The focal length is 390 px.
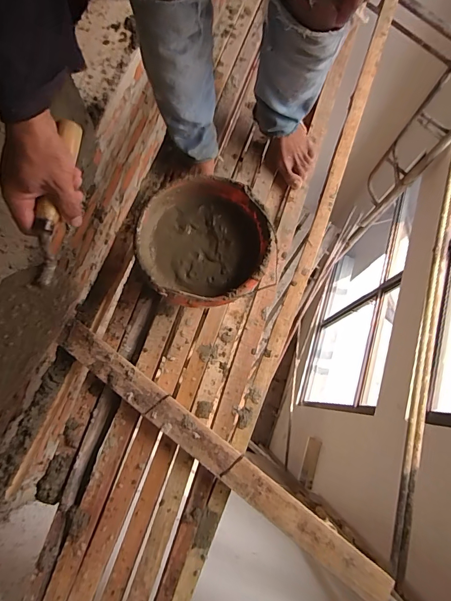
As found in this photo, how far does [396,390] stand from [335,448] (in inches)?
32.75

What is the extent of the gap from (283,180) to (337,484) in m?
1.96

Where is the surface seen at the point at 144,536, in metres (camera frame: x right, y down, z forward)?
(-0.152, 0.439, 0.745)

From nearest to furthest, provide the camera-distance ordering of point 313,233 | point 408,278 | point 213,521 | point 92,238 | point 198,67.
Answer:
point 198,67 < point 213,521 < point 313,233 < point 92,238 < point 408,278

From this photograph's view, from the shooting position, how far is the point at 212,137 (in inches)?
31.45

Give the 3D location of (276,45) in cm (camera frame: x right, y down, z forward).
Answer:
(7.6, -38.1, 56.1)

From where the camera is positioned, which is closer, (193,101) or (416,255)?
(193,101)

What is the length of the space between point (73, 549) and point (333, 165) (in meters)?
0.94

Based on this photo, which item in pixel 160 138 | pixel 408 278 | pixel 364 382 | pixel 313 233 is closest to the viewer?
pixel 313 233

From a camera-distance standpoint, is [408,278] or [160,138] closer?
[160,138]

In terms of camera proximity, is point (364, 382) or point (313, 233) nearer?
point (313, 233)

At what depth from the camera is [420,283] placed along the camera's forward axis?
2068 mm

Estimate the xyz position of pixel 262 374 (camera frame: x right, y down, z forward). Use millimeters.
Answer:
(74, 147, 788)

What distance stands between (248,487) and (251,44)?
1049 millimetres

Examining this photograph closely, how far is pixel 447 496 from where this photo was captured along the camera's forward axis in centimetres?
142.3

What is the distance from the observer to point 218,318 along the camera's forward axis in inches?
32.35

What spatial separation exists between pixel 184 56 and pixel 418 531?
1644mm

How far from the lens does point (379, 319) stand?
2.51m

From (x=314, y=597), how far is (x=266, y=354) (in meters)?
1.02

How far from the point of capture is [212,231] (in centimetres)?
72.8

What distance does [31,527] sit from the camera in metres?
1.05

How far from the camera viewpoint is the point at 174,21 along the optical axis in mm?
507

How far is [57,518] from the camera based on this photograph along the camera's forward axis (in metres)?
0.72
